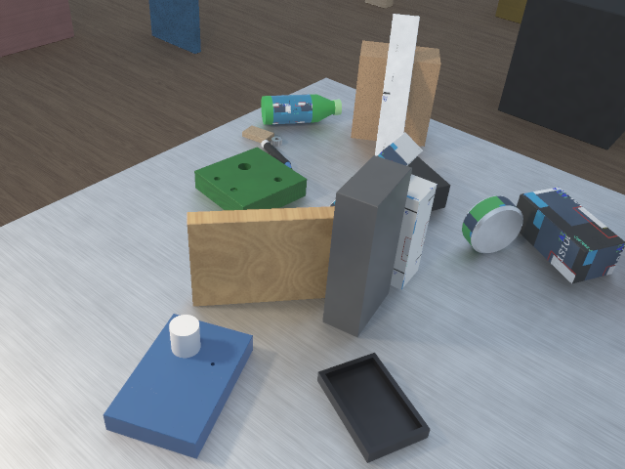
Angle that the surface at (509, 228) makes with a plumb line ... 0 deg
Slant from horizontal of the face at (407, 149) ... 30 deg
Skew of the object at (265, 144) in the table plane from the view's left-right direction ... 59 deg
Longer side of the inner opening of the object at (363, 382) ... 10.4 centimetres
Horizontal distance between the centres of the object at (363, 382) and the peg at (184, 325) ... 21.9 centimetres
